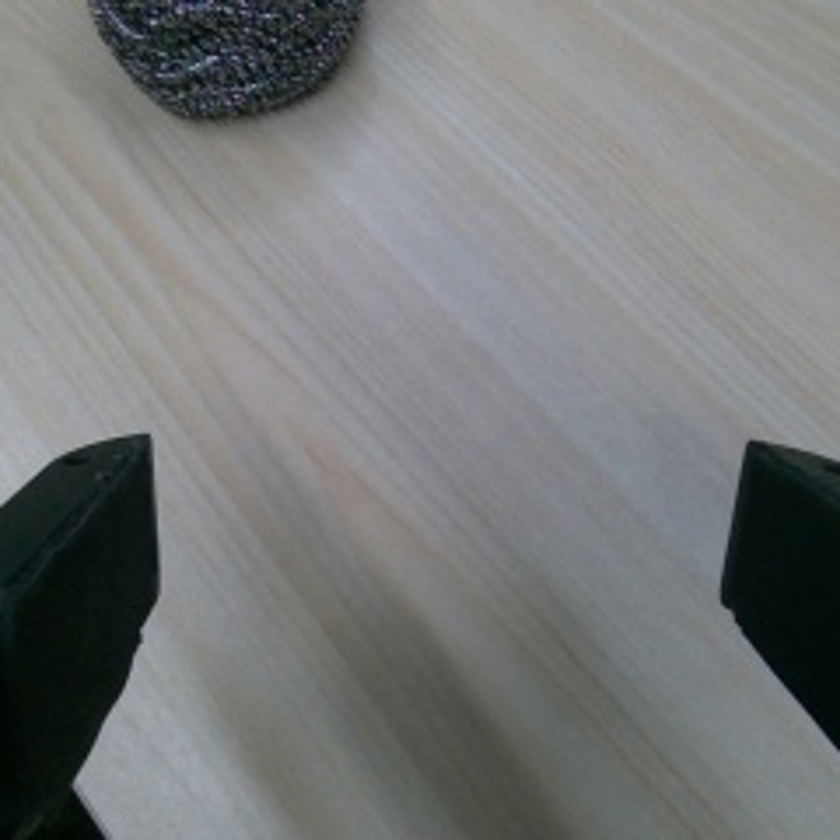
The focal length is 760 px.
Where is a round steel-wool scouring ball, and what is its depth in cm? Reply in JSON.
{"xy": [222, 57], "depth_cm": 15.0}
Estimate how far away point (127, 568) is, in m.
0.086
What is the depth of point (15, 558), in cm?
6.7
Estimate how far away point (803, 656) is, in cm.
8.1
